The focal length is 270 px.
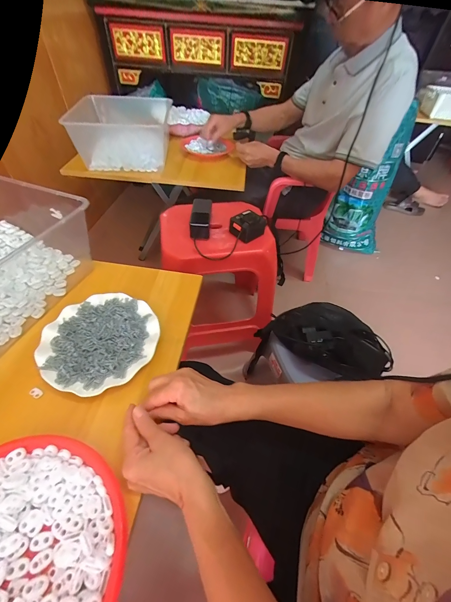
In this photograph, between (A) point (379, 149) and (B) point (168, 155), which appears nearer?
(A) point (379, 149)

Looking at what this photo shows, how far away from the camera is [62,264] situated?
555 mm

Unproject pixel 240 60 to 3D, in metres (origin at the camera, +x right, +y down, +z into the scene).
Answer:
(0.068, -1.127, 1.249)

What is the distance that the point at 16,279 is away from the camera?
51.5 centimetres

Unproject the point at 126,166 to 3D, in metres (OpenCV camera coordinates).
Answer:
(-0.323, -0.440, 0.869)

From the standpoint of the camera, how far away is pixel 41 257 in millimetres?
550

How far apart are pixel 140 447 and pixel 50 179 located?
1.149 meters

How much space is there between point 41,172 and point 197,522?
4.105ft

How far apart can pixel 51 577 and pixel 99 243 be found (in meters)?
1.120

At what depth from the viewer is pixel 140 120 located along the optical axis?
103.4 centimetres

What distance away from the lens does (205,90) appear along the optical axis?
4.232 ft

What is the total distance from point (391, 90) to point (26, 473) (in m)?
1.036

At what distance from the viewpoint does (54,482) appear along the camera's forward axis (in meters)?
0.313

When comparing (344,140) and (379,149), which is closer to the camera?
(344,140)

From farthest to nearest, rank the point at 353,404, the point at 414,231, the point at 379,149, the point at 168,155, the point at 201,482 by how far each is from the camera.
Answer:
the point at 414,231 → the point at 168,155 → the point at 379,149 → the point at 353,404 → the point at 201,482

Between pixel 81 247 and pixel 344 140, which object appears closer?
pixel 81 247

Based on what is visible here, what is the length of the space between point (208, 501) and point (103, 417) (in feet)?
0.691

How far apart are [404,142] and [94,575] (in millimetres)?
1484

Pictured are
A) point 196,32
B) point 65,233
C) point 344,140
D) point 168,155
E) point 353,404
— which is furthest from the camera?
point 196,32

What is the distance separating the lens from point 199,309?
110.6 centimetres

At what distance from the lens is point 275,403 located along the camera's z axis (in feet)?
1.162

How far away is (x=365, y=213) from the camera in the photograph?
4.009 ft

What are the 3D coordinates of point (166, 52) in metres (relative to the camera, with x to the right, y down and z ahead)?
(-0.285, -1.190, 1.275)
